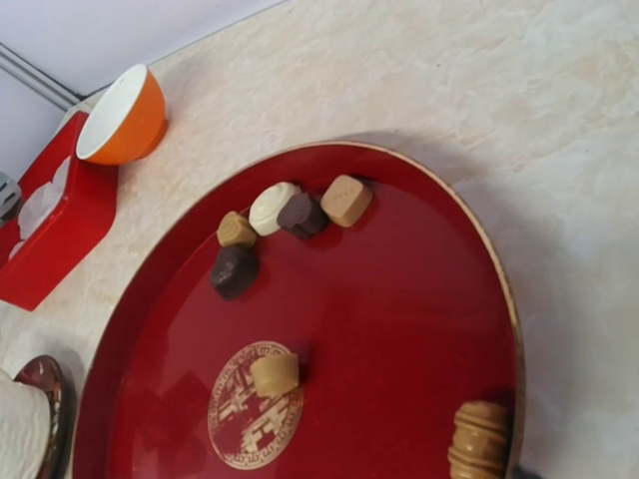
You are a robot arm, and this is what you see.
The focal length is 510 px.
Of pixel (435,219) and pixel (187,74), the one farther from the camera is pixel (187,74).
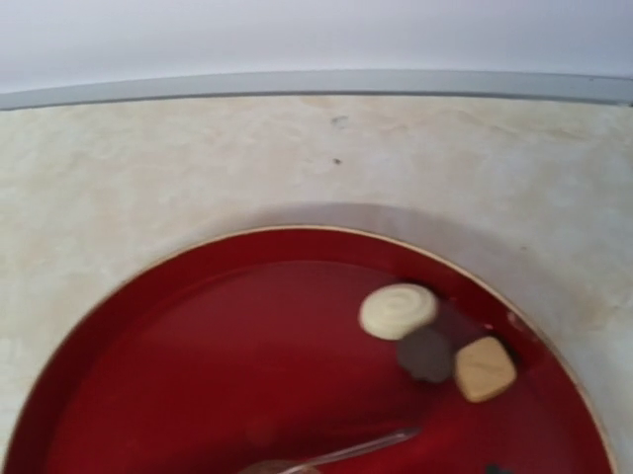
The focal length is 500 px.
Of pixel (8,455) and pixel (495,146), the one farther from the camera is pixel (495,146).
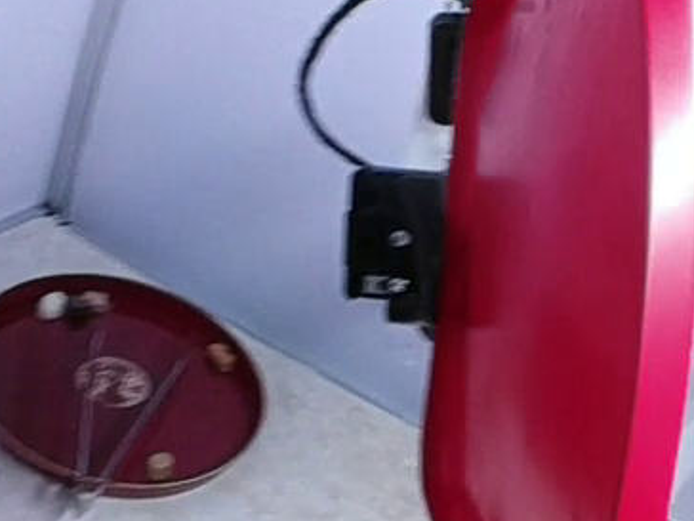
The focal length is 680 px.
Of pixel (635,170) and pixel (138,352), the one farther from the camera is pixel (138,352).
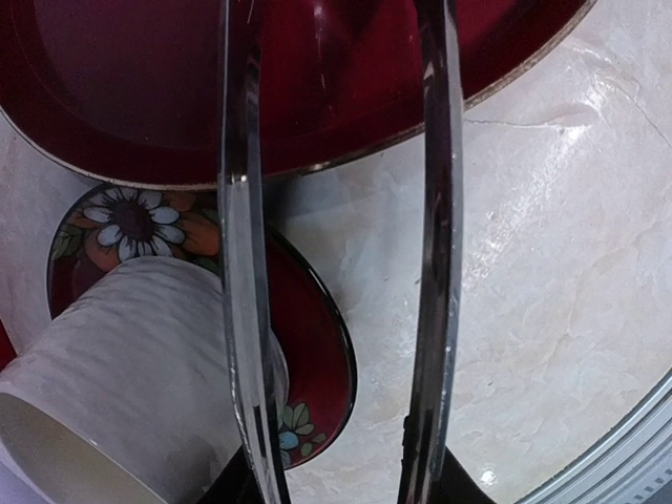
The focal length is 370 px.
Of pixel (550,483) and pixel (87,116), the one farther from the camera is pixel (550,483).
